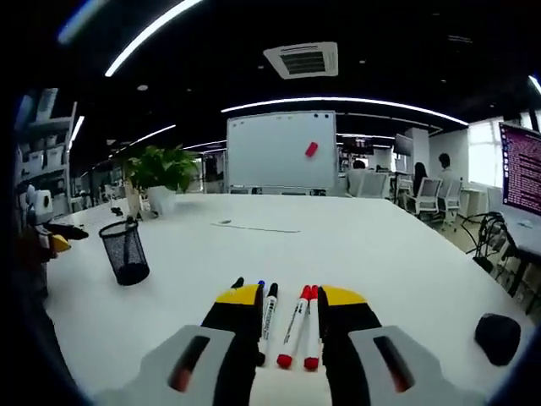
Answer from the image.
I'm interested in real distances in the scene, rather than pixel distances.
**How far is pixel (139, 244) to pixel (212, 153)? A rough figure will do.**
Somewhere around 5.1 m.

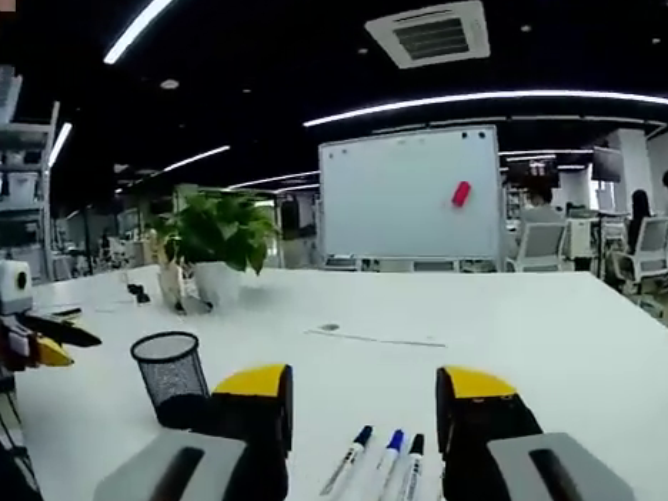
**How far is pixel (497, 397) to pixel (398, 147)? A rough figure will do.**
Somewhere around 1.5 m.

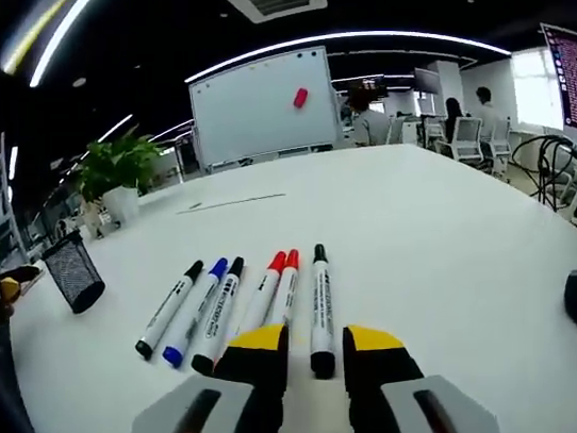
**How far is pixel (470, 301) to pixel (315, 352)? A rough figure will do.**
Somewhere around 0.1 m.

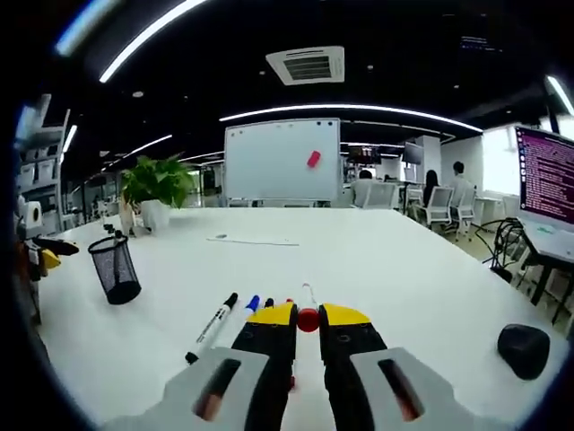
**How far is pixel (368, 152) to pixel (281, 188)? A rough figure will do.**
Somewhere around 2.6 m.

